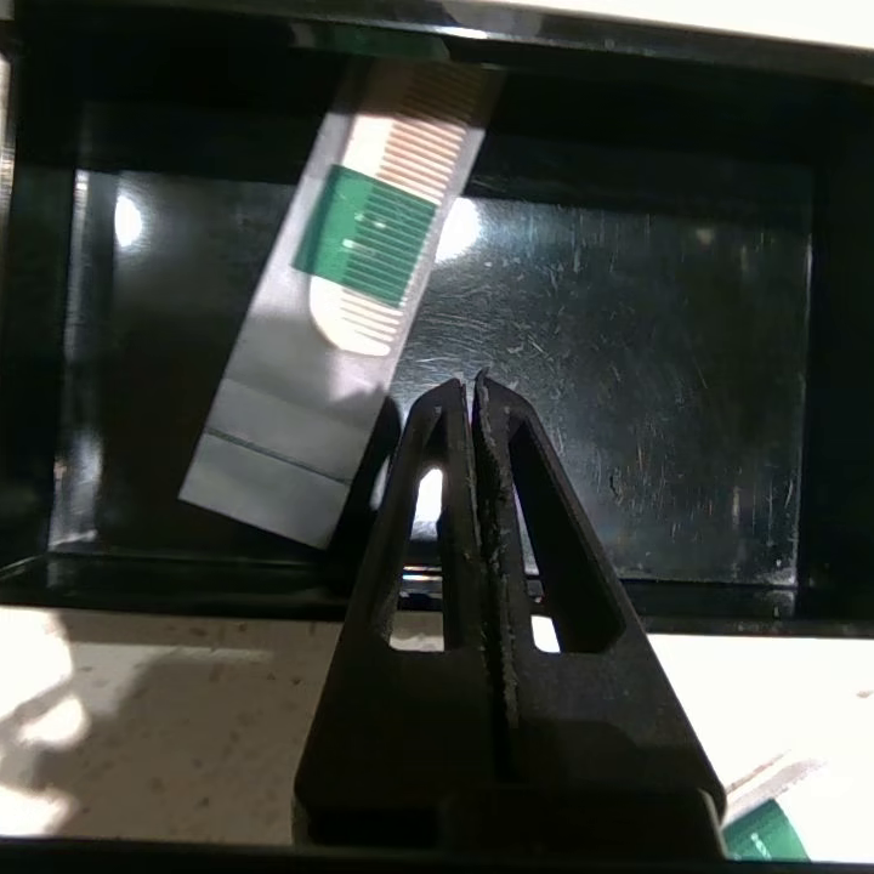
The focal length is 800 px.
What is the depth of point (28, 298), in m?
0.178
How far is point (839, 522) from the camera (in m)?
0.199
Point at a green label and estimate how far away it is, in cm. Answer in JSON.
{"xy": [362, 244], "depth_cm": 20.2}
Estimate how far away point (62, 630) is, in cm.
20.4
